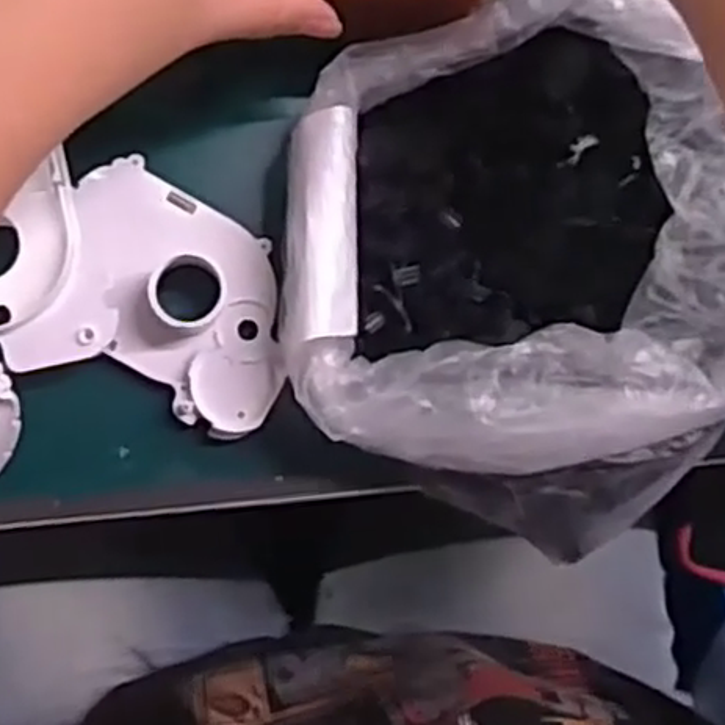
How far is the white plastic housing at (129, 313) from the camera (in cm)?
36.8
